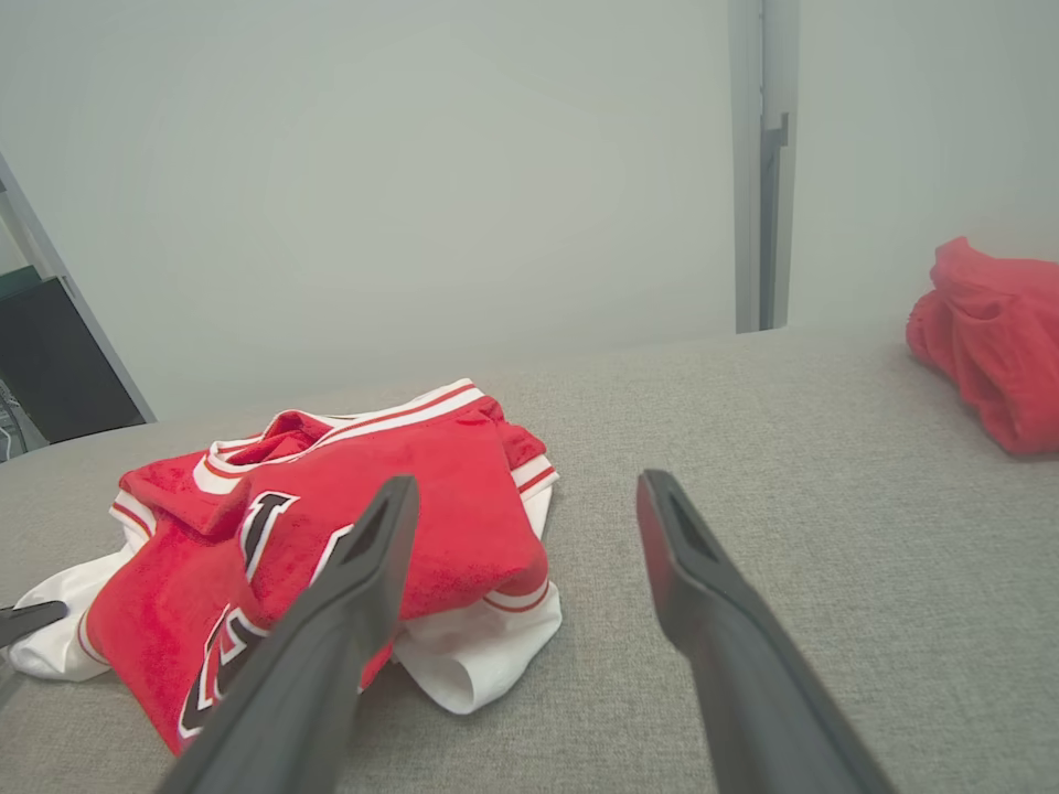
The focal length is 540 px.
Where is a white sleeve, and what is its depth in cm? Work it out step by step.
Pixel: (463, 648)
Edges: (412, 676), (557, 628)
Size in pixels = sqrt((557 - 412)^2 + (676 - 628)^2) = 153 px
True size ≈ 5.9 cm
Distance = focal length * true size / size in pixels = 540 * 5.9 / 153 = 20.8 cm
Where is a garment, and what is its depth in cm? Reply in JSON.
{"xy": [194, 558], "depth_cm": 24.3}
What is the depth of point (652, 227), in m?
0.684
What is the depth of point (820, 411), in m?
0.319
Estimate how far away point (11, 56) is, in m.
0.650
